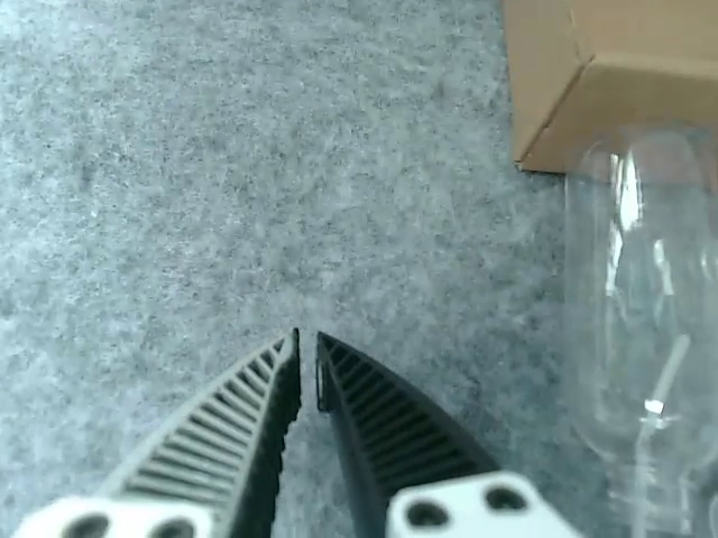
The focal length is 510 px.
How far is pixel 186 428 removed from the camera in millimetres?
95

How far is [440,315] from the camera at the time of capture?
0.540 ft

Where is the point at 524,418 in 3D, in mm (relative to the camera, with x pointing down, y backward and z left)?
(43, -153, -50)

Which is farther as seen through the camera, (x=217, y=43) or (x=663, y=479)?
(x=217, y=43)

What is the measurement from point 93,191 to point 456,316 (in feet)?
0.443

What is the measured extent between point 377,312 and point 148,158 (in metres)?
0.102

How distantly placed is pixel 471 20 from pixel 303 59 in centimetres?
7.0

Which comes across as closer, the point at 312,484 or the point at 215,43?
the point at 312,484

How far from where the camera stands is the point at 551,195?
7.01 inches

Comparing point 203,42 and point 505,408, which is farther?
point 203,42

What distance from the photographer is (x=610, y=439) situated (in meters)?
0.142

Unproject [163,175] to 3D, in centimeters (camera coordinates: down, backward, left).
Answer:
(-3.6, -18.4, 7.0)

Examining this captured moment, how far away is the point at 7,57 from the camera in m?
0.205

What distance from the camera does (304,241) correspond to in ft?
0.572

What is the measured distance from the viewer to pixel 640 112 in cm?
14.7

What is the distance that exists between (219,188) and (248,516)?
4.99 inches

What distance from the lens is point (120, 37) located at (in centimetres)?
20.7

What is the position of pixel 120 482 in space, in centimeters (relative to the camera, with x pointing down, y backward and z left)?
(3.3, -8.2, 3.8)

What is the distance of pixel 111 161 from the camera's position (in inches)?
7.34

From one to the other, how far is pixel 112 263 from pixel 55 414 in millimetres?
50

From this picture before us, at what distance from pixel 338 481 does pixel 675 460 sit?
92 mm
